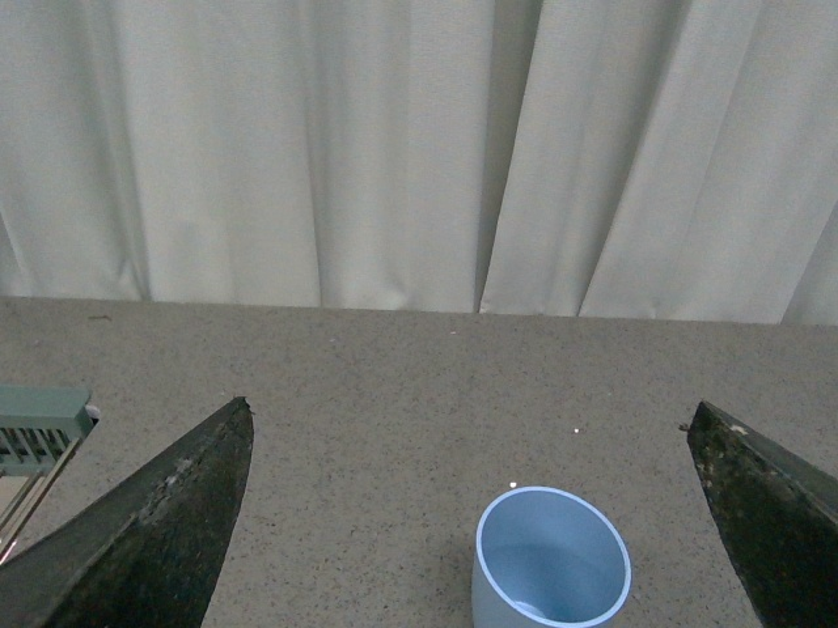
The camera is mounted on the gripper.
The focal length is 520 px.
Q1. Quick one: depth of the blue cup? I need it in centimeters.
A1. 32 cm

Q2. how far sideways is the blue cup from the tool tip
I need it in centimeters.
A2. Right 7 cm

